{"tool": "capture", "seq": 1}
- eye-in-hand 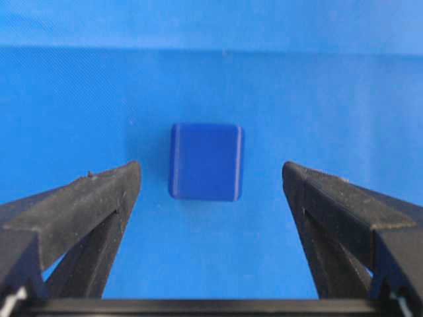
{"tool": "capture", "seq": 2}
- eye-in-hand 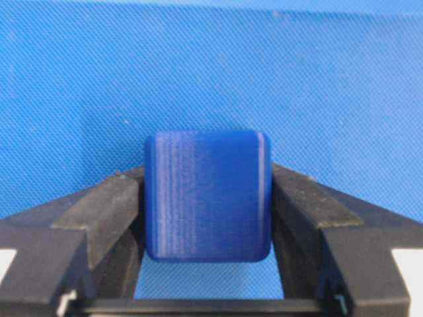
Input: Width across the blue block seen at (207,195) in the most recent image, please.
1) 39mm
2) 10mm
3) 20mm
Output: 1) 39mm
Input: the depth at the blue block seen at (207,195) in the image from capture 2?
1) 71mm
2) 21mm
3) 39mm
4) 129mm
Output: 4) 129mm
